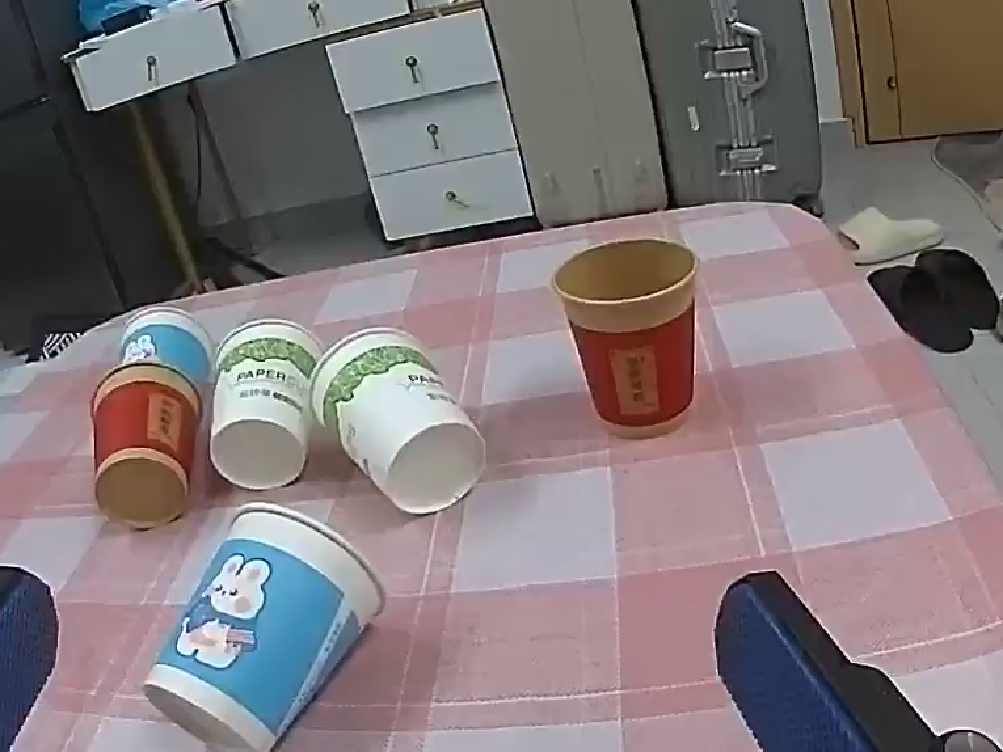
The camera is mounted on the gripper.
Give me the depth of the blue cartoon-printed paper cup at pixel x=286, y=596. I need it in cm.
29.1
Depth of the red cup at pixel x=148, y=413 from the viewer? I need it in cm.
45.4
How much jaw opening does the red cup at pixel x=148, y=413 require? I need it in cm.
5.9
